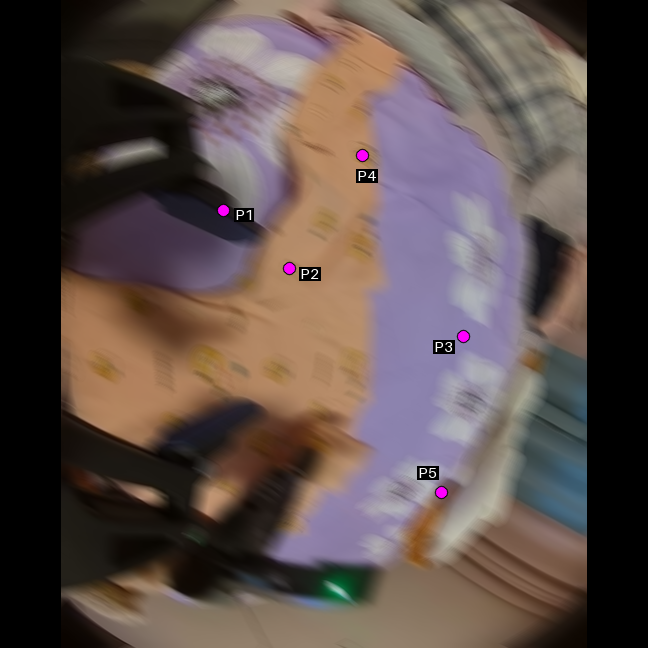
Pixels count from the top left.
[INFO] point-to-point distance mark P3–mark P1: 18.7 in
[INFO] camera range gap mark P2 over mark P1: 4.3 in
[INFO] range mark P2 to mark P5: 32.1 in
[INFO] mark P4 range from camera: 8.1 in
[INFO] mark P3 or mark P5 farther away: mark P5
